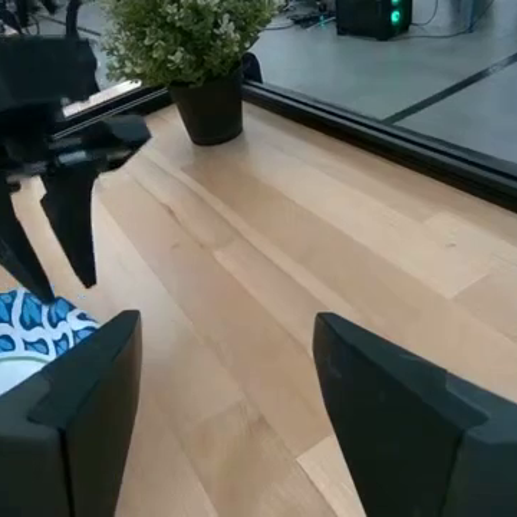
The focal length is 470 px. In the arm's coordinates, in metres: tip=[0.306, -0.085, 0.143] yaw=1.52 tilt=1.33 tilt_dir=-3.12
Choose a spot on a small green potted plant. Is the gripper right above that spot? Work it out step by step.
Small green potted plant: at (178, 42)
Going straight down, the gripper lands: below the image
Gap right in the image ~ -0.026 m
Gap up in the image ~ 0.399 m
Image right, in the arm's axes = (cos(yaw), sin(yaw)) = (cos(1.52), sin(1.52)) = (0.051, 0.999)
Image up, in the arm's axes = (-sin(yaw), cos(yaw)) = (-0.999, 0.051)
Move = gap right * image right + gap up * image up = -0.026 * (0.051, 0.999) + 0.399 * (-0.999, 0.051) = (-0.400, -0.006) m
Target = tip + move = (0.306, -0.085) + (-0.400, -0.006) = (-0.094, -0.091) m
Distance to move = sqrt((-0.400)**2 + (-0.006)**2) = 0.400 m
Lined up (within 0.02 m)? 0.400 >= 0.02, so no
